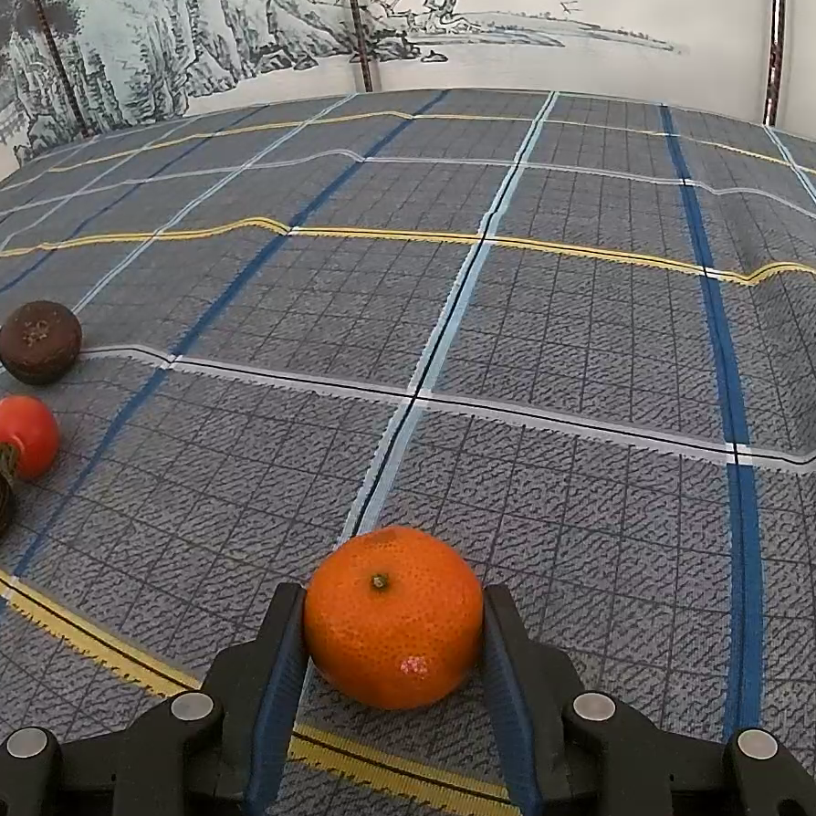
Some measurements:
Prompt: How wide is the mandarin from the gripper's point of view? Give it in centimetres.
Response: 3.6 cm.

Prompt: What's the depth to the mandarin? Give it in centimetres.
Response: 10.3 cm.

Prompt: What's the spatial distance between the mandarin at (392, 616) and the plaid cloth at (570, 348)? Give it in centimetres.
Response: 12.7 cm.

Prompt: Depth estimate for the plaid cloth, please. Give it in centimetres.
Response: 18.9 cm.

